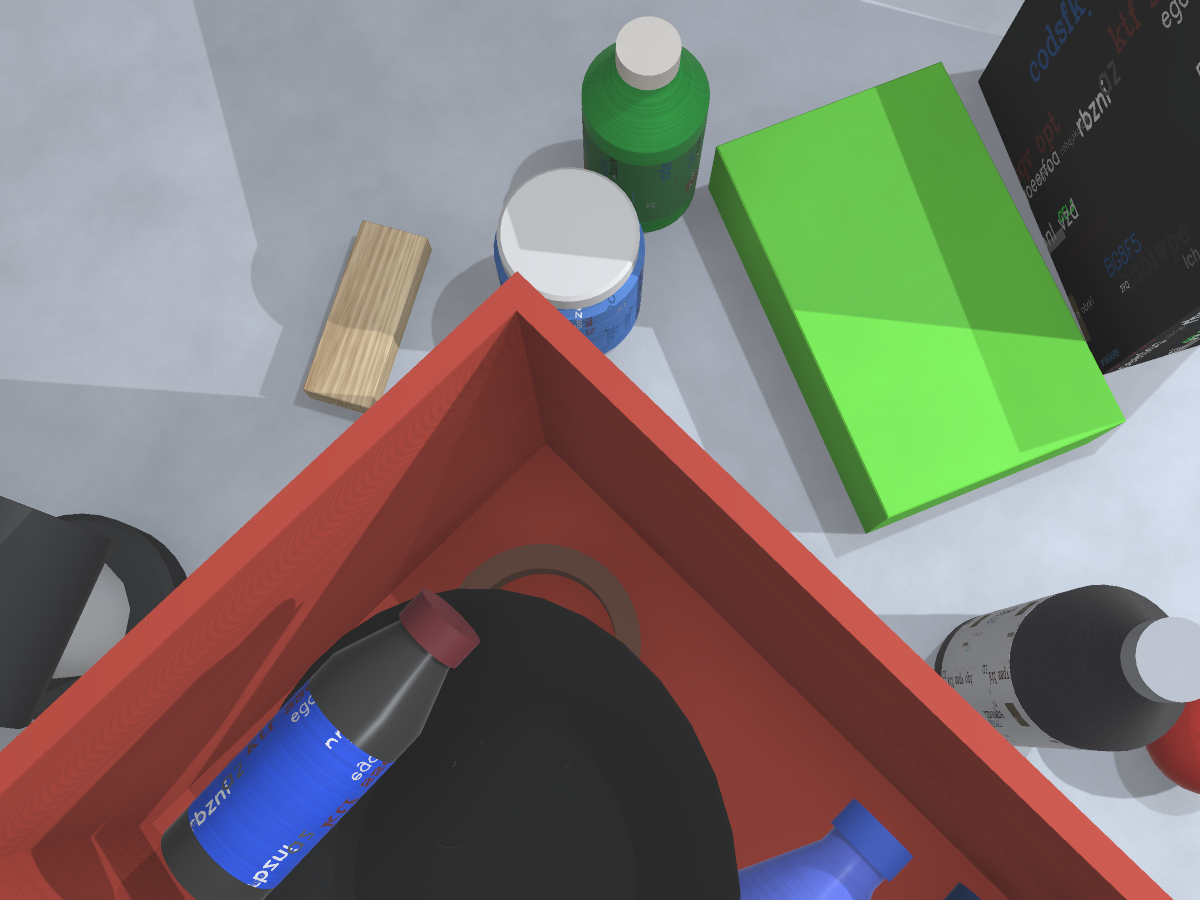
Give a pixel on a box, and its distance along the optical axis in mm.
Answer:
[908, 297], 619 mm

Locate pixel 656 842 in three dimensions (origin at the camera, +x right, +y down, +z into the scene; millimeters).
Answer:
(20, 142, 438)

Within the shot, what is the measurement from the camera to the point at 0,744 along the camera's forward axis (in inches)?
24.59

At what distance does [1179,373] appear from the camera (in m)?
0.664

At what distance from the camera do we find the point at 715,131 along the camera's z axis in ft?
2.288

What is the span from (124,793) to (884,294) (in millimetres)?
430

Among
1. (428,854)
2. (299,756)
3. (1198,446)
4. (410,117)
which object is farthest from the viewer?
(410,117)

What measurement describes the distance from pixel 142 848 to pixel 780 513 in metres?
0.358

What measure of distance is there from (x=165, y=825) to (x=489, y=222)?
0.362 meters

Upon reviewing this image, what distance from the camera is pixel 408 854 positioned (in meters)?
0.486

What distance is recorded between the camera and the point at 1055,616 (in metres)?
0.489

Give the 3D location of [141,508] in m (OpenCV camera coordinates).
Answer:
(-0.246, 0.031, 0.651)

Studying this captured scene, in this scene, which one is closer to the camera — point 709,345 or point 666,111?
point 666,111

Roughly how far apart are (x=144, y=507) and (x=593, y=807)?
0.328 m

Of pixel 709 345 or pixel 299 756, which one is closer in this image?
pixel 299 756

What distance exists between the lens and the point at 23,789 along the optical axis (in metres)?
0.421

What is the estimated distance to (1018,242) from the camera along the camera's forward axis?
625mm

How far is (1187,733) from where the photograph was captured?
57.5 cm
